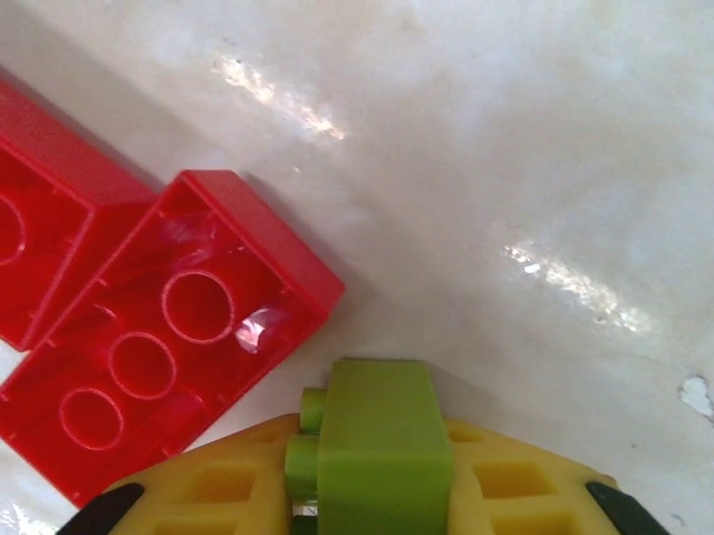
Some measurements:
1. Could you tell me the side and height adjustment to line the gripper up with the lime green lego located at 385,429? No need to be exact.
Right 0 centimeters, then up 2 centimeters
